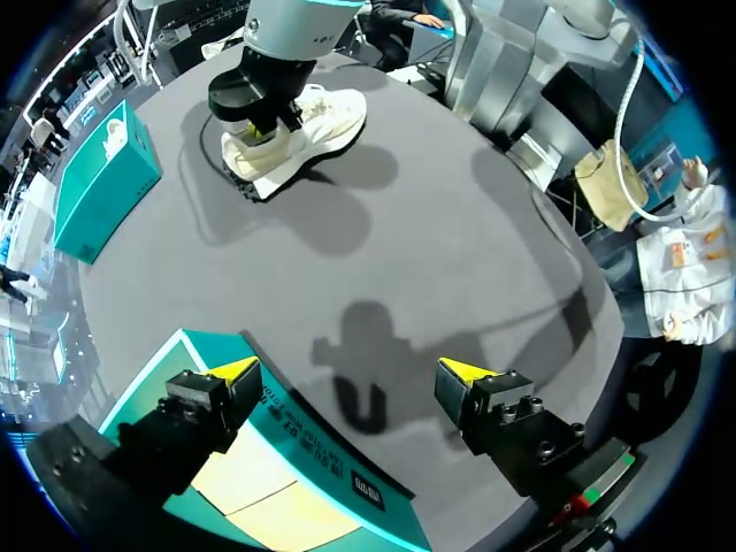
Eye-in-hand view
### What's the camera's distance to pixel [412, 363] in m? Answer in a sentence.
Its depth is about 0.311 m.

### Pixel [426, 243] — depth in m? Tell me briefly.
0.357 m, roughly.

### the depth at pixel [462, 175] in m? Tell me briefly.
Looks like 0.396 m.

### How far do you reckon pixel [397, 412] is from pixel [426, 243] in m? Tell me briefly.
Looks like 0.249 m.

### Along the viewing direction, how far away is pixel [397, 412] in m? Tell me briefly.
Approximately 0.293 m.

### What is the depth value of pixel [395, 285] in m? Answer in a sentence.
I'd say 0.338 m.

